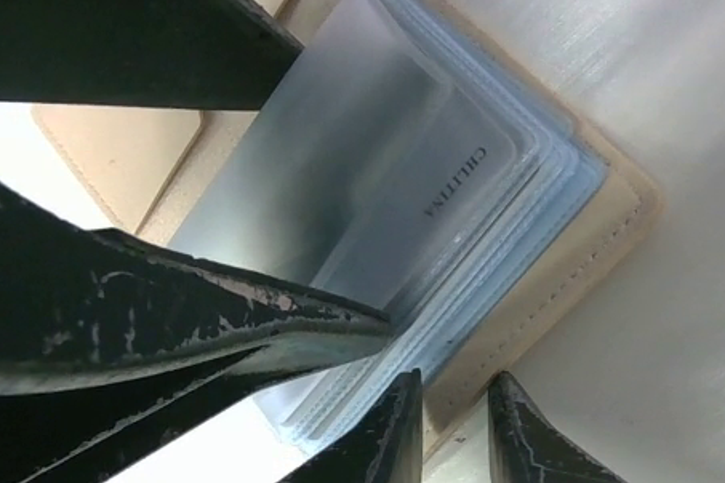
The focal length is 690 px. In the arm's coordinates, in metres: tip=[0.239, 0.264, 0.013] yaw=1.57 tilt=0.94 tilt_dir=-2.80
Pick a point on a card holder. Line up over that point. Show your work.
Card holder: pixel (597, 239)
Going straight down, the gripper lands at: (453, 384)
Error right in the image ≈ 0.031 m
Error up in the image ≈ 0.031 m
Image right, in the arm's axes = (cos(yaw), sin(yaw)) = (cos(1.57), sin(1.57)) = (0.001, 1.000)
Image up, in the arm's axes = (-sin(yaw), cos(yaw)) = (-1.000, 0.001)
Move = error right · image right + error up · image up = 0.031 · (0.001, 1.000) + 0.031 · (-1.000, 0.001) = (-0.031, 0.031) m
Target = tip + move = (0.239, 0.264) + (-0.031, 0.031) = (0.208, 0.295) m
Length of the move = √((-0.031)² + 0.031²) = 0.044 m
Already lined up (within 0.02 m)? 0.044 ≥ 0.02, so no
